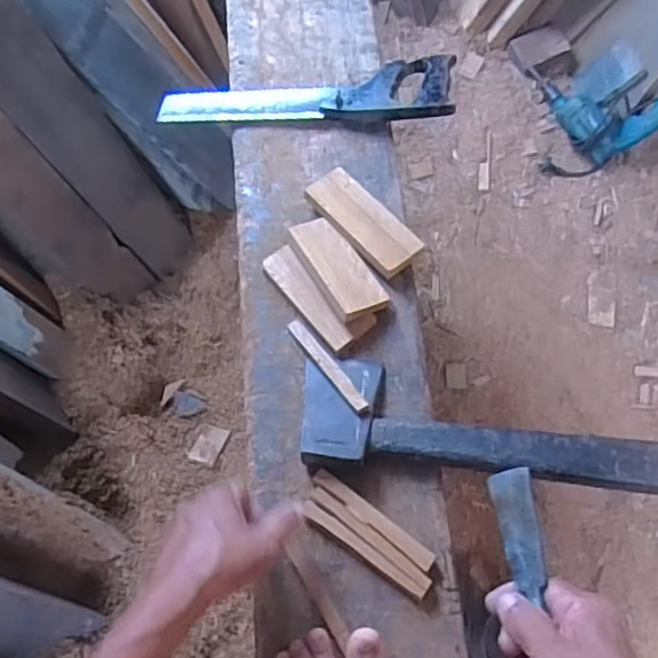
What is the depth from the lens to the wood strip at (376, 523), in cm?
59.4
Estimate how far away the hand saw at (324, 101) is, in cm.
78.7
